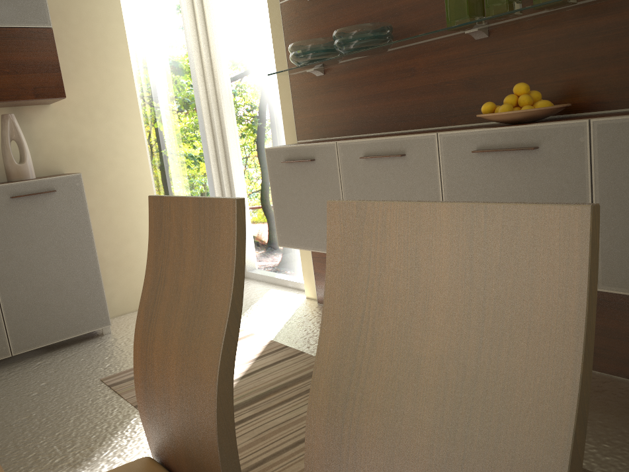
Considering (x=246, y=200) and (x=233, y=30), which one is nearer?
(x=233, y=30)

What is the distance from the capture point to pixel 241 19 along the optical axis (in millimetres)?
4068

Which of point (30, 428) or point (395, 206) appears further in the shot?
point (30, 428)

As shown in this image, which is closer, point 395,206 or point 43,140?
point 395,206

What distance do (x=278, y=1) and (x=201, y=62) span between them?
113 centimetres

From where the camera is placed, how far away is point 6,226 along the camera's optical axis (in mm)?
3304

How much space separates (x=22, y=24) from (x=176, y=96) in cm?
124

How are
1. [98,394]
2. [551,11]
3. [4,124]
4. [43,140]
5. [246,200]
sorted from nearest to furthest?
[551,11] → [98,394] → [4,124] → [43,140] → [246,200]

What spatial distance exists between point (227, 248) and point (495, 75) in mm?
1866

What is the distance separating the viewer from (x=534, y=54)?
7.57 feet

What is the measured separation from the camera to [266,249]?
14.6 ft

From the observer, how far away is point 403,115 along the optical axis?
9.52ft

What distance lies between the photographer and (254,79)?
410 centimetres

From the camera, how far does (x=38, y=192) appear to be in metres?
3.40

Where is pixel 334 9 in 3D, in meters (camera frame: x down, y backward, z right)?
(-1.20, -3.12, 0.11)

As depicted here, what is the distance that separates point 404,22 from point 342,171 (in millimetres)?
758

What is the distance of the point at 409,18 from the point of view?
275 centimetres

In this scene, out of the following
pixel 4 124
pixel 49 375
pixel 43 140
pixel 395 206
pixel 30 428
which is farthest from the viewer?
pixel 43 140

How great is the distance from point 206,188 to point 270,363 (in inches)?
80.7

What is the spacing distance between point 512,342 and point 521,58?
205cm

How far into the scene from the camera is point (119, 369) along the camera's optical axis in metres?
3.09

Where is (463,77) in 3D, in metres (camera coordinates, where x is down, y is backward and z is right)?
(-0.70, -2.59, 0.66)

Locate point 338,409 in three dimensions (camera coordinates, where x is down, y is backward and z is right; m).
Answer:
(0.22, -0.74, 0.03)
